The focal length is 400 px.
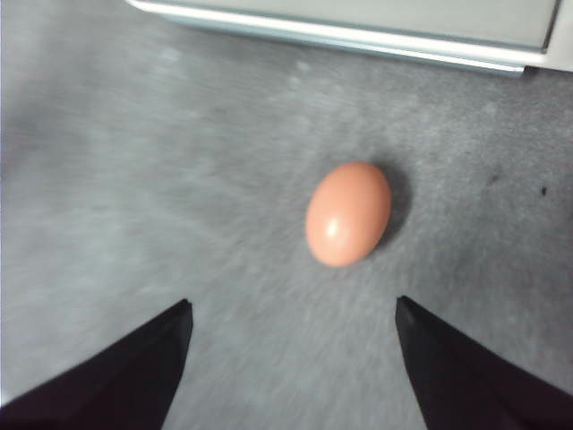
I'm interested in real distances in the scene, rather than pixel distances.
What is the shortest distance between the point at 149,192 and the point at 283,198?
110mm

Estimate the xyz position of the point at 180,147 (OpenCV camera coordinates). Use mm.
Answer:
(-86, -50, 306)

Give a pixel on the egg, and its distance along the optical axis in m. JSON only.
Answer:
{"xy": [347, 213], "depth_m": 0.208}

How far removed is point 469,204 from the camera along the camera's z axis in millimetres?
221

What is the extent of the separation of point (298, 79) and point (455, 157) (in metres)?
0.120

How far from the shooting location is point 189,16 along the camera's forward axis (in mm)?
299

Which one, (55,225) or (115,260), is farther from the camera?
(55,225)

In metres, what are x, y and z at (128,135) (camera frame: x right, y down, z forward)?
(-0.134, -0.063, 0.328)

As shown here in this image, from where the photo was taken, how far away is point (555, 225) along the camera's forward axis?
8.03 inches

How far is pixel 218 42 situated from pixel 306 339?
0.768 feet

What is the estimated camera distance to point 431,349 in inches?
3.78

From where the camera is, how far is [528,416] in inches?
2.59

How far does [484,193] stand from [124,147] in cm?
26.6

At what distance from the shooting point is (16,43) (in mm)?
423

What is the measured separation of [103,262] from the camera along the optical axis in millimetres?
304

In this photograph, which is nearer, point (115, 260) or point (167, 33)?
point (115, 260)

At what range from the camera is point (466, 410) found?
0.082 metres

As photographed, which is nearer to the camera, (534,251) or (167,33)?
(534,251)
